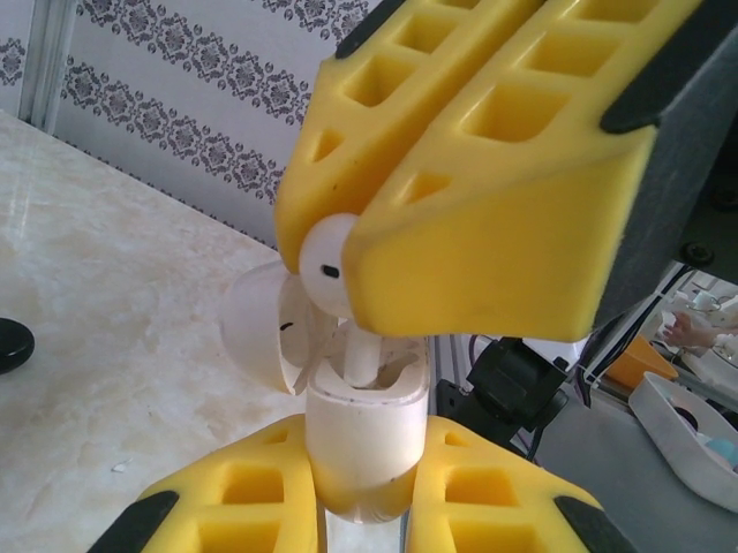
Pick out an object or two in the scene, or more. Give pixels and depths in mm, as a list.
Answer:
- white charging case [360, 409]: 67 mm
- white earbud [319, 262]: 64 mm
- lid [253, 328]: 78 mm

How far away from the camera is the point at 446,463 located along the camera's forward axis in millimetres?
72

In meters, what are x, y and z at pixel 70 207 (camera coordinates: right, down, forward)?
(-0.354, -0.088, 0.548)

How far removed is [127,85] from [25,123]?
0.159 meters

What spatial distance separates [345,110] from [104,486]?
0.321m

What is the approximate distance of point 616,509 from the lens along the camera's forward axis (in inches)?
20.98

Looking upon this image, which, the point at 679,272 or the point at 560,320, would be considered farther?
the point at 679,272

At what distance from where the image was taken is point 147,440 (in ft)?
1.102

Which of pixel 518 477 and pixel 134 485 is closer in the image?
pixel 518 477

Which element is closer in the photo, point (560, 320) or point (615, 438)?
point (560, 320)

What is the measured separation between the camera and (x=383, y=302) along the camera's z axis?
0.061 m

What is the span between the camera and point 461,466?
0.234ft

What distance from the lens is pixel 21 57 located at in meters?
0.684

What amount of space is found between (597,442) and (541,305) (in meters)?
0.714

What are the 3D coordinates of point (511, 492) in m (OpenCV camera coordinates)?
(0.022, 0.031, 0.066)

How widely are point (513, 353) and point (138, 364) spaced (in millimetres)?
342

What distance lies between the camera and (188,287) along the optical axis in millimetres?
523

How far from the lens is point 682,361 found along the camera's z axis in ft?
3.897
